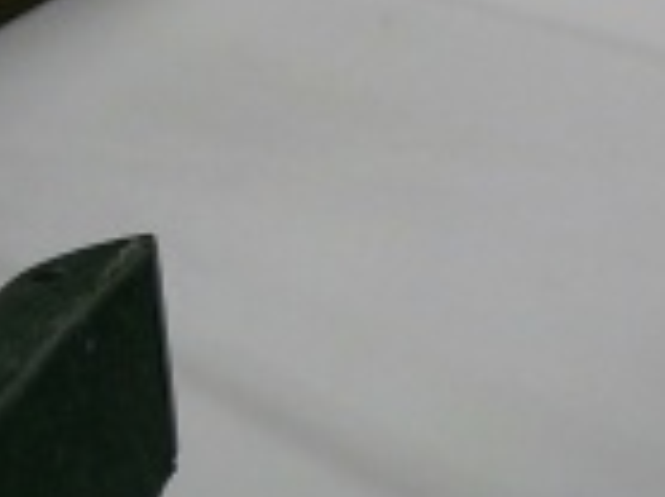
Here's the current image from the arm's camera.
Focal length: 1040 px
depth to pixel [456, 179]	38 centimeters
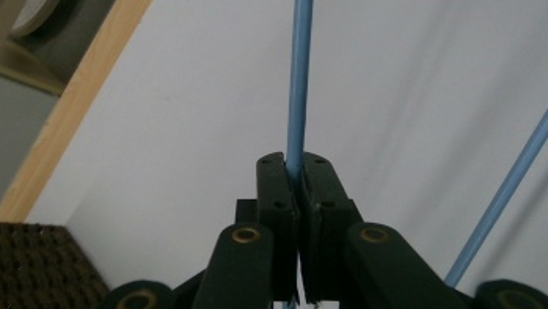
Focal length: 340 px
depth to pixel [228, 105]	28 centimeters
